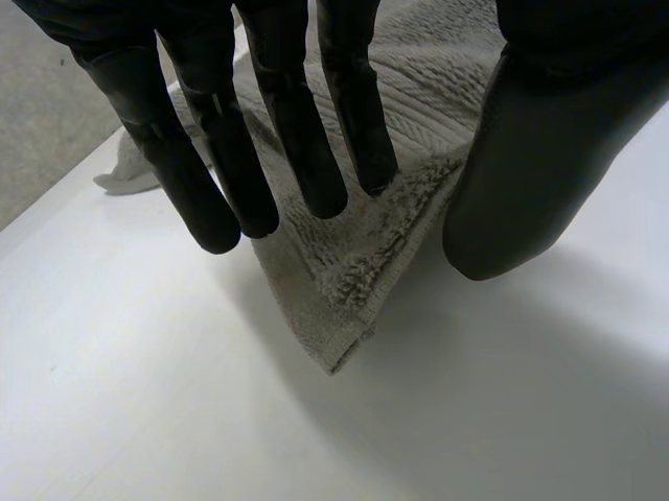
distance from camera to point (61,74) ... 531 millimeters
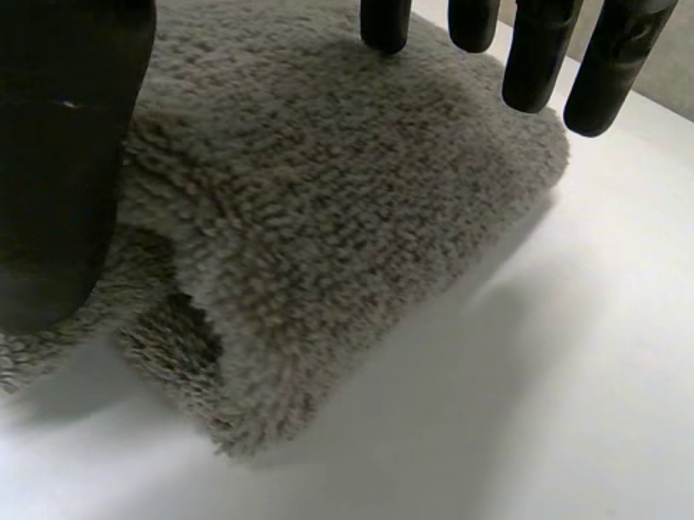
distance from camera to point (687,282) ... 298 millimeters
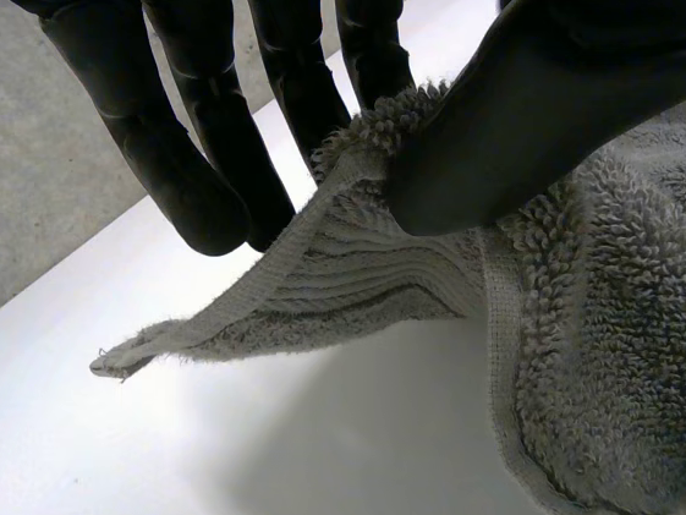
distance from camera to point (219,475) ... 226 millimeters
